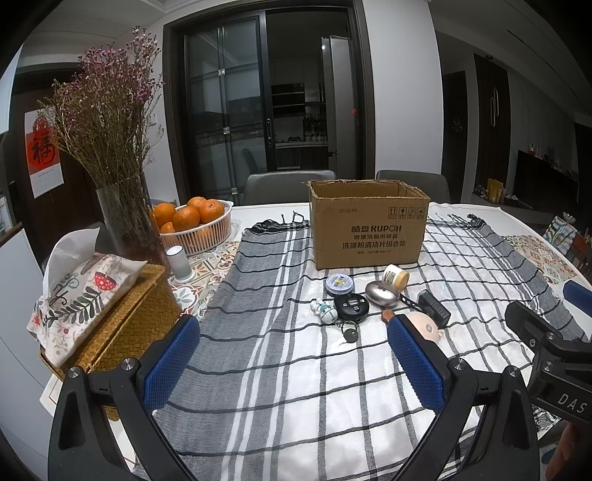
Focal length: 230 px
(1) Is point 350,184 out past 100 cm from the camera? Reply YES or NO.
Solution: NO
